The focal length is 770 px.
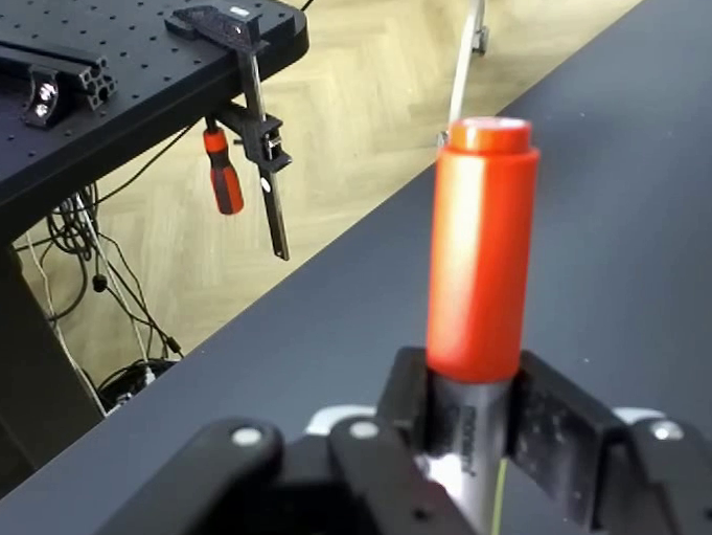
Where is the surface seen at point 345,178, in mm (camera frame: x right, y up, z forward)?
(-26, 206, 1805)

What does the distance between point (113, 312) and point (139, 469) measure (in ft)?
3.85

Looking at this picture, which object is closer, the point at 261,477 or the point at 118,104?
the point at 261,477

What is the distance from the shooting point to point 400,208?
1.835ft

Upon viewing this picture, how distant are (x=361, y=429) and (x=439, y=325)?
0.04 m

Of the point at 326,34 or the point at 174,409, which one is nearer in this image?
the point at 174,409

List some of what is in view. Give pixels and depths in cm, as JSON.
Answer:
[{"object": "red-and-silver marker", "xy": [481, 265], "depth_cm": 14.6}]

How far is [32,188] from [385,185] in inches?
50.51

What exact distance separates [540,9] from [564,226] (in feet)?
6.40

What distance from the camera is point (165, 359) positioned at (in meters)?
1.43

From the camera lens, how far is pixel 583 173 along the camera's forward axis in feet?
1.88

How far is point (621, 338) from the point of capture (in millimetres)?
464

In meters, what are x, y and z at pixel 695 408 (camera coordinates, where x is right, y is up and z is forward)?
(0.187, -0.078, 0.427)

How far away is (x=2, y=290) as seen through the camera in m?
0.62

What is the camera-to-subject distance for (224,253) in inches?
64.97

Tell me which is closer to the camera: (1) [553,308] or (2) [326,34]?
(1) [553,308]

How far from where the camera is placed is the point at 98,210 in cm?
177.5

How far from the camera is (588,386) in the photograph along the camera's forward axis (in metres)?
0.44
